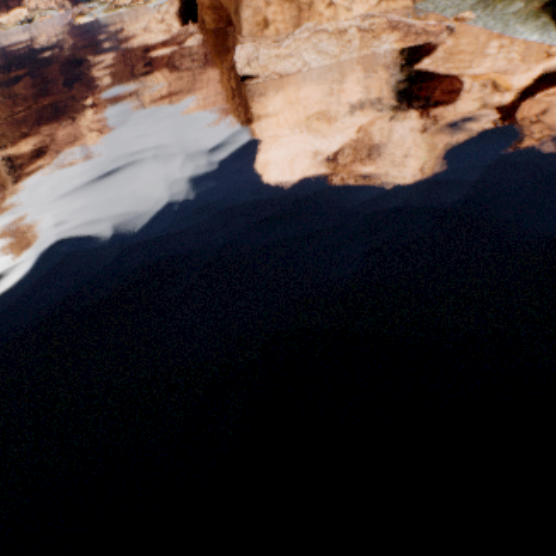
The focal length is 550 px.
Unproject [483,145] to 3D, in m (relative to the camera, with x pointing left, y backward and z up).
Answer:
(-6.86, -19.48, 4.61)

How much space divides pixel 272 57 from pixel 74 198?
53.9 ft

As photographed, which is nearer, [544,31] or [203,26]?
[544,31]

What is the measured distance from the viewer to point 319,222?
16.9 metres

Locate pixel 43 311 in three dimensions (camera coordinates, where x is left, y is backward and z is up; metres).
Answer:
(6.75, -15.10, -0.96)

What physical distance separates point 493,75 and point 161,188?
51.4 feet

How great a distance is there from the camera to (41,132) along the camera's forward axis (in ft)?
103

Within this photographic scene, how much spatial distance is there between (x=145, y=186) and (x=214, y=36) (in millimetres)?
32818

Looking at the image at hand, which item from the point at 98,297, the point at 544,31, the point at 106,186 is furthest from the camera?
the point at 544,31

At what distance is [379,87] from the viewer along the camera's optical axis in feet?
87.8

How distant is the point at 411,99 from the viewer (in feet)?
80.2

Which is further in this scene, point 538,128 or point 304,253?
point 538,128

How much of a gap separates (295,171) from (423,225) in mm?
6068

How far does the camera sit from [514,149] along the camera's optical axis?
18901 mm

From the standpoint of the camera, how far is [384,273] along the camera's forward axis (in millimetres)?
14300

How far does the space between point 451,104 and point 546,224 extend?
9.83 meters

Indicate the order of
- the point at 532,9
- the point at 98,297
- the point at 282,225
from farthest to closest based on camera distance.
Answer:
the point at 532,9 → the point at 282,225 → the point at 98,297

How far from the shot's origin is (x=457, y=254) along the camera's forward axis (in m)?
14.5

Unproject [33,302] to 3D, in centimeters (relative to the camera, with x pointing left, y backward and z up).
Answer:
(728, -1554, -74)

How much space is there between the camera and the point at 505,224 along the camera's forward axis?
15335 millimetres

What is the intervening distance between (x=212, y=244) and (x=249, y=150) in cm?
749

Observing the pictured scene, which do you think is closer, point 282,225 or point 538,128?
point 282,225

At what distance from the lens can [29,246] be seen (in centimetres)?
1863
